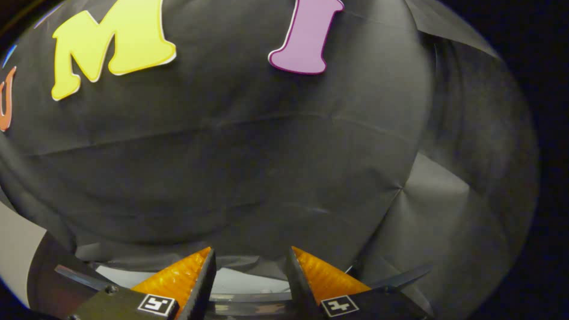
1. If you measured from the camera, would the surface at column 299, row 181 or the surface at column 325, row 115 be closer?
a. the surface at column 299, row 181
b. the surface at column 325, row 115
b
2. Check the photo: how much farther is the surface at column 161, row 195 than the surface at column 189, row 53?
a. 5.8in
b. 4.0in
a
3. How far is the surface at column 405, row 175 from me, looking through this camera?
a. 9.9in
b. 18.2in
b
4. Find the distance between the surface at column 96, row 173 and the camera.
a. 6.2in
b. 13.4in
b
5. Depth to the surface at column 171, row 229, please.
a. 139.7in
b. 36.4in
c. 18.6in
d. 71.3in
c
